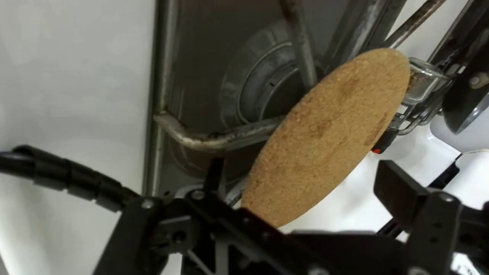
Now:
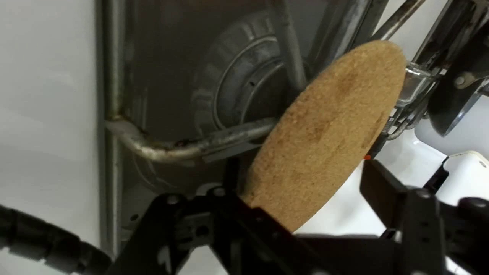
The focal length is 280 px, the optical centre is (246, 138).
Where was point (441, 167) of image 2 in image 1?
[453, 164]
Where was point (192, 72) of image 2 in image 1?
[221, 73]
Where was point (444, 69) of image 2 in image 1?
[463, 67]
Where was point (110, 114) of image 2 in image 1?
[157, 109]
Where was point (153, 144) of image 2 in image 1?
[191, 135]
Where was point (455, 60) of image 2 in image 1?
[474, 59]
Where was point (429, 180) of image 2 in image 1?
[440, 175]
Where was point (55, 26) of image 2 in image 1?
[126, 45]
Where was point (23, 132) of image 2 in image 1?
[96, 122]
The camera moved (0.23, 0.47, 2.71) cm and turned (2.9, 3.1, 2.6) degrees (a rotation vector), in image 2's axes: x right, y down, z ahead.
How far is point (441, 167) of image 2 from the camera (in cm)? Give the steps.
Match in image 1: (453, 164)
Lens distortion: small
Without the rotation = (453, 164) rotated by (-2.9, -3.1, -2.6) degrees = (433, 168)
Shift in x = 433 − 441 = -8 px, too small to triangulate
Estimated depth ≈ 55.4 cm
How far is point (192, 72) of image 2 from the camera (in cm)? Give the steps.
Match in image 1: (221, 73)
Lens distortion: small
Without the rotation = (221, 73) rotated by (-2.9, -3.1, -2.6) degrees = (203, 89)
Shift in y = 89 − 72 = 17 px
Pixels from centre = 89 − 138 = -49 px
Depth = (focal length × move down − pixels from centre × move ahead) ÷ shift = (280 × 0.47 − (-49) × 2.71) ÷ 17 = (131.6 − (-132.79)) ÷ 17 = 264.39 ÷ 17 = 15.6 cm
